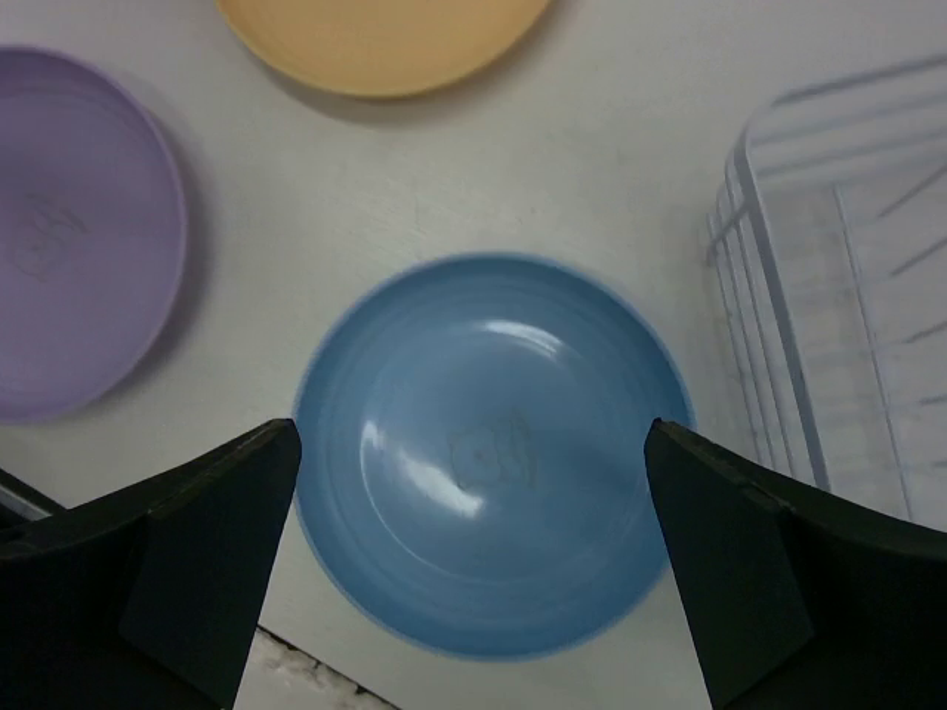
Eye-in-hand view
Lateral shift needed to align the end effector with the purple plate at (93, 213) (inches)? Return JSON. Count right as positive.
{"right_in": -8.2}
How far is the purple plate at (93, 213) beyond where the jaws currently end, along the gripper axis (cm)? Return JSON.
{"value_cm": 18.4}
